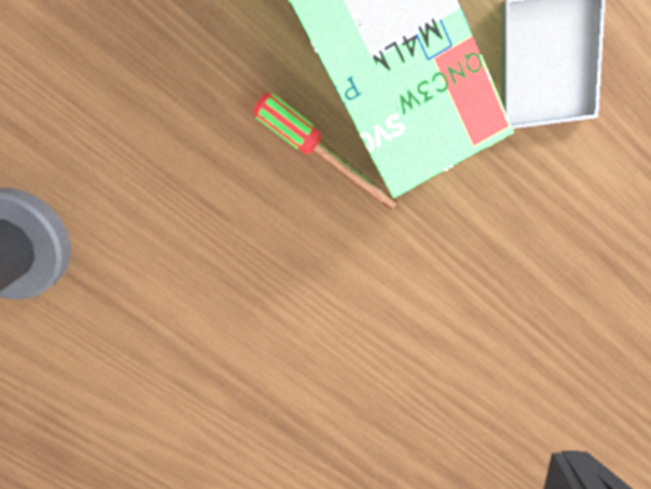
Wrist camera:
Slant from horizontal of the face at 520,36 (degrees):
0°
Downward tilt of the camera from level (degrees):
72°
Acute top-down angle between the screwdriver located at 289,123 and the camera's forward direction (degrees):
55°
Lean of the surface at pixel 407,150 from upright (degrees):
90°
